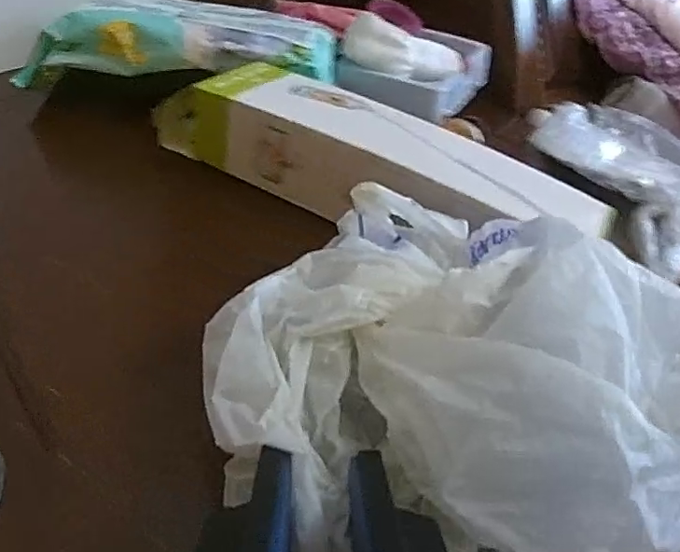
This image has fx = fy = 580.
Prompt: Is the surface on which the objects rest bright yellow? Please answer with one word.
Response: No

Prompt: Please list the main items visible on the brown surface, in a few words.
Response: White plastic bag, white and green box, teal packet, clear plastic packaging

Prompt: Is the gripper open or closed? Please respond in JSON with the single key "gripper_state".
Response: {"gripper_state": "open"}

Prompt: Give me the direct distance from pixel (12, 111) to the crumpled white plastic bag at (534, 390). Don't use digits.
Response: Thirty-three centimetres

